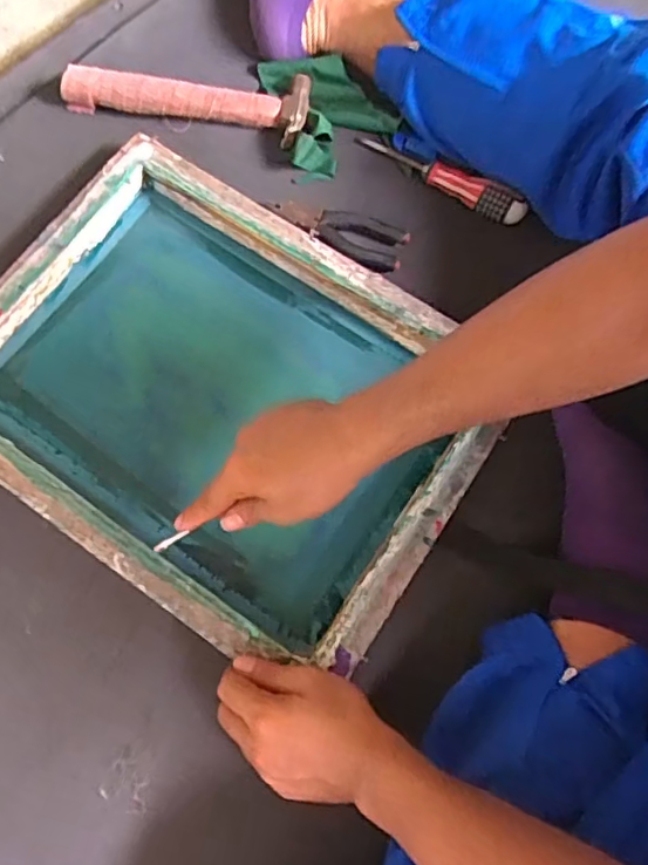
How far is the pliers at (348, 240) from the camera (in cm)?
67.7
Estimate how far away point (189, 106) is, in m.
0.708
